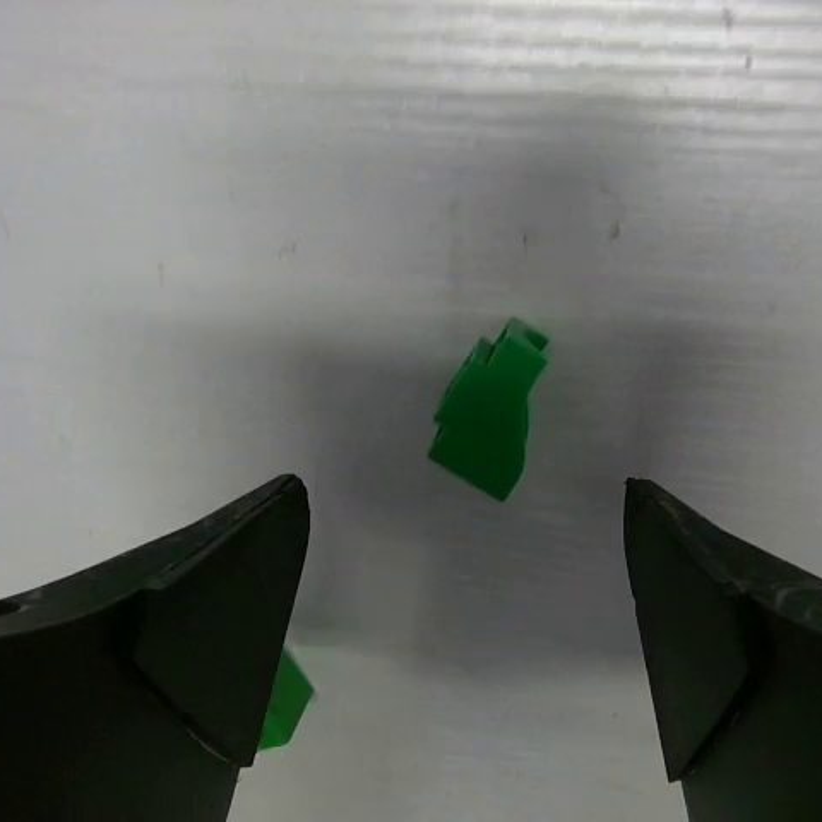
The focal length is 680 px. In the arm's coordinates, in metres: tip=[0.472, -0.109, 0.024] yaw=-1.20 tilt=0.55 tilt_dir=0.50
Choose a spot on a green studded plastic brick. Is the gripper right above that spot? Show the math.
Green studded plastic brick: pixel (483, 418)
Spot straight below the gripper: (467, 476)
Gap right in the image ~ 0.006 m
Gap up in the image ~ 0.020 m
Image right, in the arm's axes = (cos(yaw), sin(yaw)) = (cos(-1.20), sin(-1.20)) = (0.362, -0.932)
Image up, in the arm's axes = (-sin(yaw), cos(yaw)) = (0.932, 0.362)
Move = gap right * image right + gap up * image up = 0.006 * (0.362, -0.932) + 0.020 * (0.932, 0.362) = (0.021, 0.002) m
Target = tip + move = (0.472, -0.109) + (0.021, 0.002) = (0.493, -0.107) m
Length of the move = sqrt(0.021**2 + 0.002**2) = 0.021 m
Lined up (within 0.02 m)? 0.021 >= 0.02, so no
